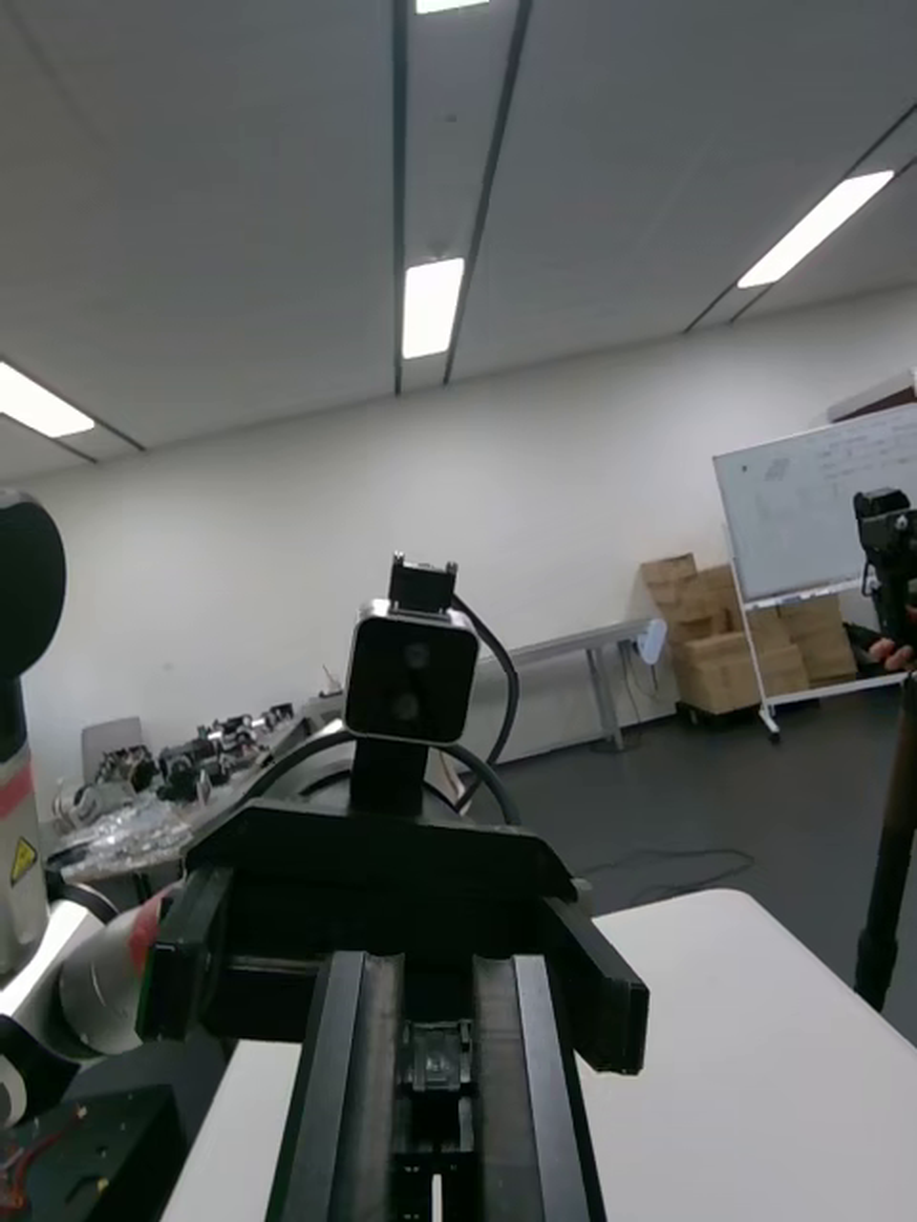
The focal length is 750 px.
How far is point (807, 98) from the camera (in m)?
2.87
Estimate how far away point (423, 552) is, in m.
5.03
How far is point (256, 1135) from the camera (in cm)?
80.1
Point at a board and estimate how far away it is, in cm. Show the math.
Pixel: (788, 516)
Edge pixels: (813, 433), (850, 581)
Size in the image = √((850 − 813)² + (581 − 433)²) = 153 px
True size ≈ 86.6 cm
Depth = focal length × true size ÷ size in the image = 750 × 86.6 ÷ 153 = 424.5 cm
